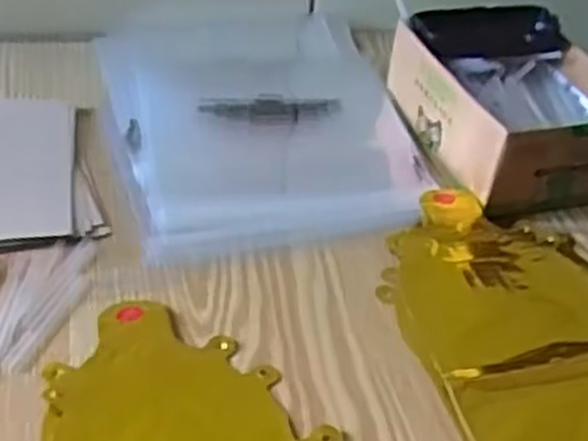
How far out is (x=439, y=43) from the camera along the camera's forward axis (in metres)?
0.660

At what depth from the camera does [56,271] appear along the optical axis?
1.710ft

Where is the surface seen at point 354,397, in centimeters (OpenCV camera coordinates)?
(3.3, 9.7, 46.1)

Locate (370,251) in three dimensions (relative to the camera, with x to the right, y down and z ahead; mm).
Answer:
(51, 21, 561)

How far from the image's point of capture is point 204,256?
1.790 feet

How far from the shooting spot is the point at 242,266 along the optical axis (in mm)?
543

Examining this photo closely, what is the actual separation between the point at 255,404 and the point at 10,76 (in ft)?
1.342

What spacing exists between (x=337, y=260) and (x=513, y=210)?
14.1cm

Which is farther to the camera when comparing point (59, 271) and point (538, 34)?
point (538, 34)

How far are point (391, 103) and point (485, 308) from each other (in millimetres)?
256

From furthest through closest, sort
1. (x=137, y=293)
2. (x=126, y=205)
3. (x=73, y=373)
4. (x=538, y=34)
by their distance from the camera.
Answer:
(x=538, y=34) > (x=126, y=205) > (x=137, y=293) > (x=73, y=373)

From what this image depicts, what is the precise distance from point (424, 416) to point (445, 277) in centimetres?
11.8

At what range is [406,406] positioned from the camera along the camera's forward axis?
1.505ft

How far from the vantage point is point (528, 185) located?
0.593m

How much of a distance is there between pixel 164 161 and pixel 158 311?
0.159 m

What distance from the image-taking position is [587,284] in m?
0.548

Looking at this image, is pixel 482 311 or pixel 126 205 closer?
pixel 482 311

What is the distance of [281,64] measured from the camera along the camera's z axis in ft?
2.559

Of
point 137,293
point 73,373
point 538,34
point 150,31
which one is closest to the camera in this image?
point 73,373

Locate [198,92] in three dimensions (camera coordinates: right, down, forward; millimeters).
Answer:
(-80, -106, 699)

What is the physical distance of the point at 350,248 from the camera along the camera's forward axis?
1.851 feet

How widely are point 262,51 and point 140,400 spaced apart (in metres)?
0.439

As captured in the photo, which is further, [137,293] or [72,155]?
[72,155]
